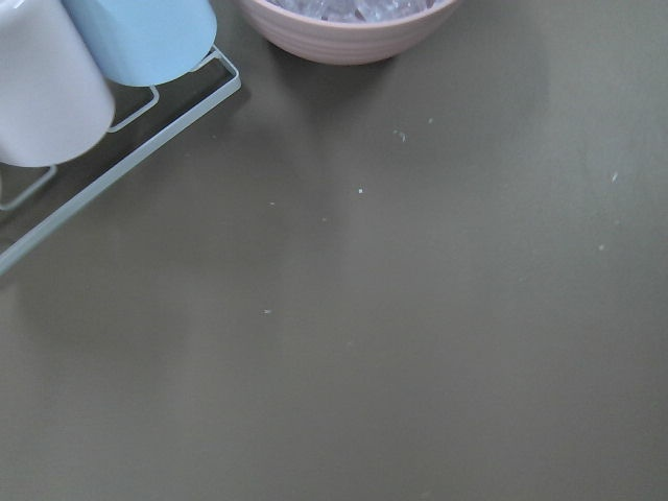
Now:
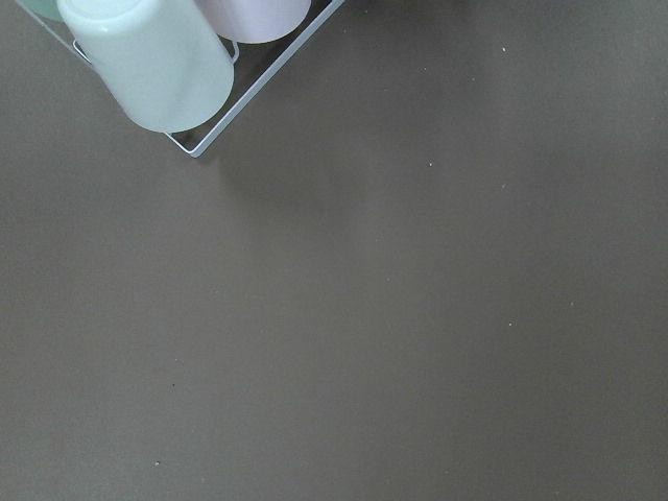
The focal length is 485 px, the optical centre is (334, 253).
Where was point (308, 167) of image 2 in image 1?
[122, 304]
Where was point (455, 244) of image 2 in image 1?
[286, 410]
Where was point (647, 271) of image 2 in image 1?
[510, 458]
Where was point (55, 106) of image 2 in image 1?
out of view
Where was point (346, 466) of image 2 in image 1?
out of view
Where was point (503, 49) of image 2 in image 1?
[360, 191]
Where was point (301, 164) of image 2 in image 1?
[114, 299]
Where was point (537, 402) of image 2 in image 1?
out of view
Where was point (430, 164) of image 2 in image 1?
[266, 311]
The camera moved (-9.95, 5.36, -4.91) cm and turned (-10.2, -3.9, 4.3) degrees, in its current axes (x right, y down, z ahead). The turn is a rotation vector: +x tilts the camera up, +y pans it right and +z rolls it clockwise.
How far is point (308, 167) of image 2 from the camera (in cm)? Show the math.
In image 1: (122, 304)
Lens distortion: small
With the camera's turn undone = (122, 304) rotated by (10.2, 3.9, -4.3) degrees = (162, 231)
Shift in x = 162 - 308 = -146 px
Pixels from centre = 162 - 334 = -172 px
Depth = (focal length * move right - pixels from centre * move ahead) / shift = (485 * (-9.95) - (-172) * (-4.91)) / (-146) = (-4825.75 - 844.52) / (-146) = -5670.27 / (-146) = 38.8 cm
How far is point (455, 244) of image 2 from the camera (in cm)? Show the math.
In image 1: (286, 410)
Lens distortion: small
With the camera's turn undone = (286, 410) rotated by (10.2, 3.9, -4.3) degrees = (329, 320)
Shift in x = 329 - 455 = -126 px
Pixels from centre = 329 - 334 = -5 px
Depth = (focal length * move right - pixels from centre * move ahead) / shift = (485 * (-9.95) - (-5) * (-4.91)) / (-126) = (-4825.75 - 24.55) / (-126) = -4850.3 / (-126) = 38.5 cm
